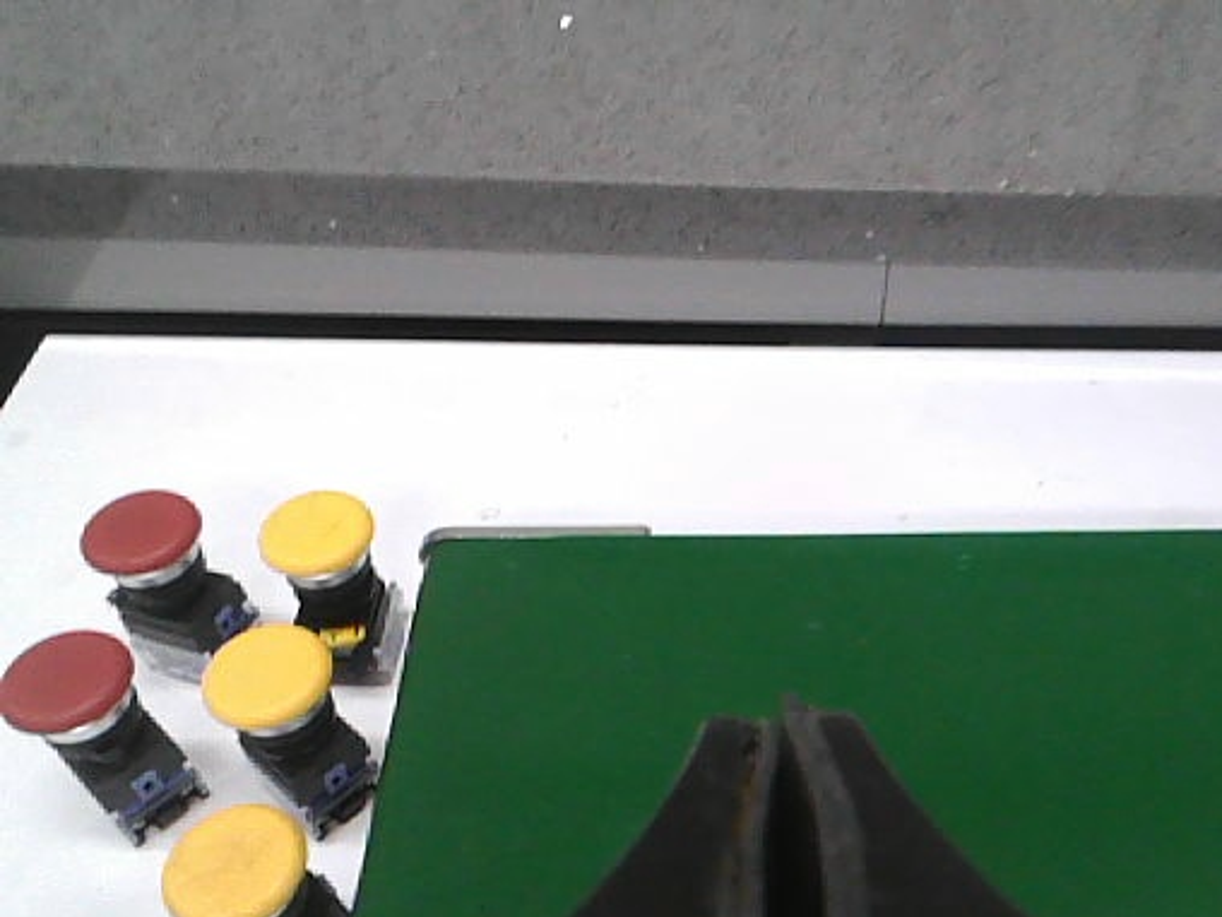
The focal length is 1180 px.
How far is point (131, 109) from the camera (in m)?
0.55
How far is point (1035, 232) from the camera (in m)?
0.55
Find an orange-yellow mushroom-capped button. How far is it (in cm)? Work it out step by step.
Pixel: (270, 675)
Edges: (203, 677), (330, 677)
Apparent span = 330 - 203 = 127 px
True span ≈ 3.7 cm
Distance from the camera = focal length * true span / apparent span = 1180 * 3.7 / 127 = 34.4 cm
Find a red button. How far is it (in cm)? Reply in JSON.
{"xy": [66, 684], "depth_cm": 36.4}
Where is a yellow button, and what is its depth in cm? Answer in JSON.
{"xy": [232, 877], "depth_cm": 32.7}
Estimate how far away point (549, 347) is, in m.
0.59
